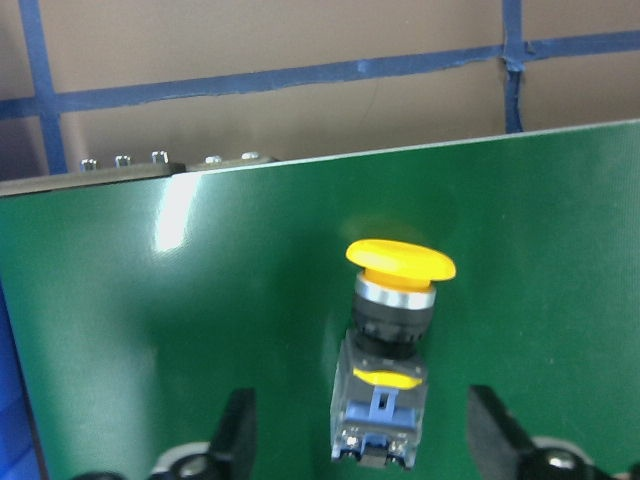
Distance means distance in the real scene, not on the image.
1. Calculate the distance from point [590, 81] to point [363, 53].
It's about 5 in.
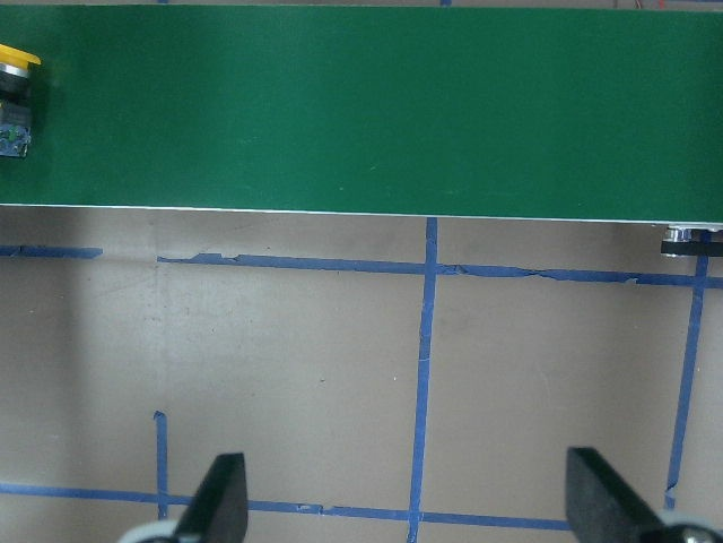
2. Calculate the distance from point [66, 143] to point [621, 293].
It's about 19 in.
